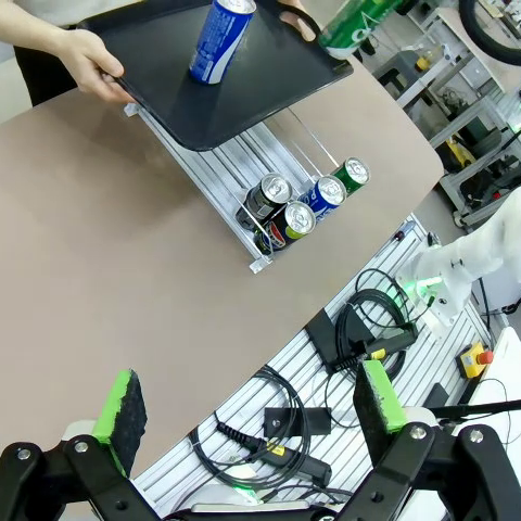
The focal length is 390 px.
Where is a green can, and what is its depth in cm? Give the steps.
Location: (355, 174)
Endpoints: (344, 162), (361, 186)
Span in pixels = √((361 − 344)² + (186 − 162)²) = 29 px
Real span ≈ 4.8 cm
Distance = focal length × real span ÷ span in pixels = 390 × 4.8 ÷ 29 = 64.6 cm
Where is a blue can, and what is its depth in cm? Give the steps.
Location: (326, 195)
Endpoints: (314, 184), (335, 208)
Span in pixels = √((335 − 314)² + (208 − 184)²) = 32 px
Real span ≈ 4.8 cm
Distance = focal length × real span ÷ span in pixels = 390 × 4.8 ÷ 32 = 58.5 cm
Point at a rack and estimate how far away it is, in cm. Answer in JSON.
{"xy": [227, 170], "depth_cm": 69.2}
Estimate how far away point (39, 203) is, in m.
0.569
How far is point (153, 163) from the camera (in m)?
0.656
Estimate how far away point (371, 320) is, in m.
0.888
